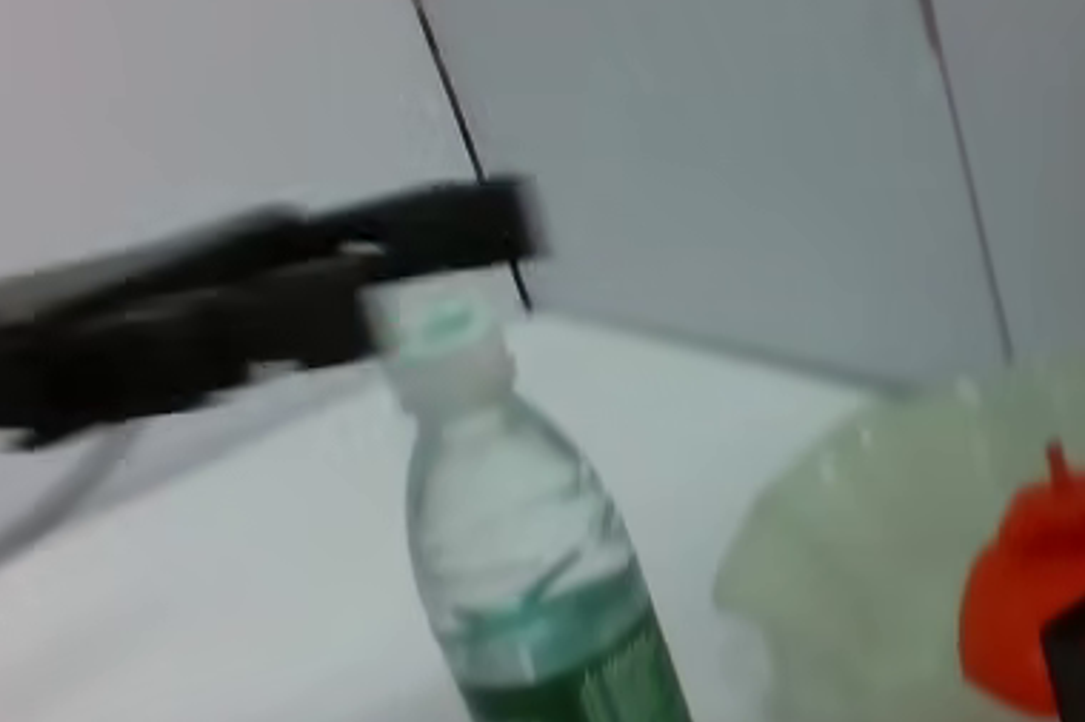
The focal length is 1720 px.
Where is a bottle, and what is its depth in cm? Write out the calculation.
Pixel: (521, 549)
Endpoints: (438, 637), (636, 563)
Span in pixels = sqrt((636 - 438)^2 + (637 - 563)^2) = 211 px
Actual span ≈ 5.8 cm
Depth = focal length * actual span / span in pixels = 1720 * 5.8 / 211 = 47.3 cm
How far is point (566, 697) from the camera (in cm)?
47.4
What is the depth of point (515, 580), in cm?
46.3
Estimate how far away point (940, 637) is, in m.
0.575
